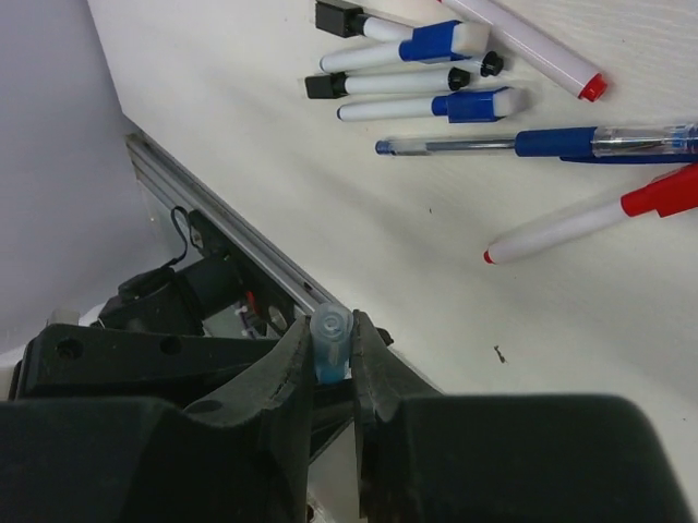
Tell which is farther away: the spot at <104, 441> or the spot at <641, 398>. the spot at <641, 398>
Depth reading at the spot at <560, 111>, in centimetres? about 16.0 cm
Could you estimate how far the spot at <541, 246> is from the camera, in centimetres? about 19.1 cm
How far off is the spot at <362, 185> from whoever took this picture, in centimetres? about 26.5 cm
Give me the range from the camera to the spot at <271, 125>. Use centimetres. about 31.0 cm
is the spot at <594, 342> closer than 30 cm to the camera
Answer yes or no. yes
